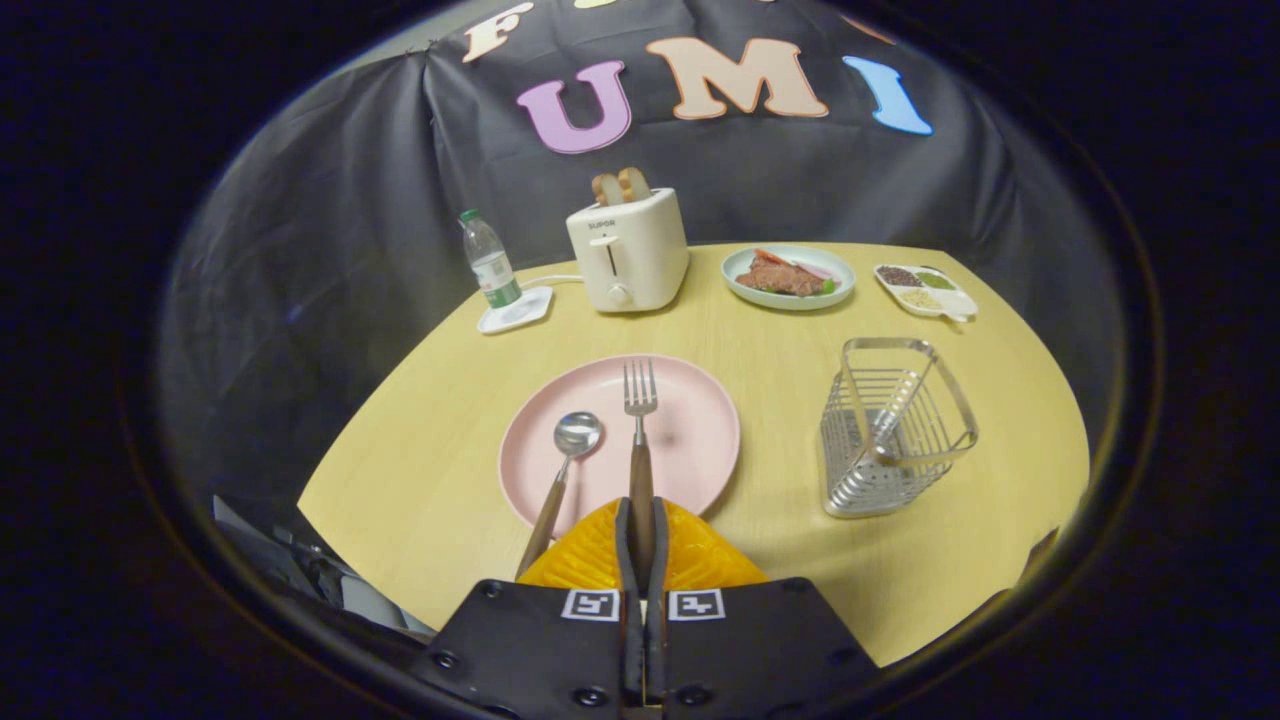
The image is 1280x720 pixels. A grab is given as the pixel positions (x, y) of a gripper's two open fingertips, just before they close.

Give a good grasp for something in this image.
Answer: [[543, 488], [592, 501]]

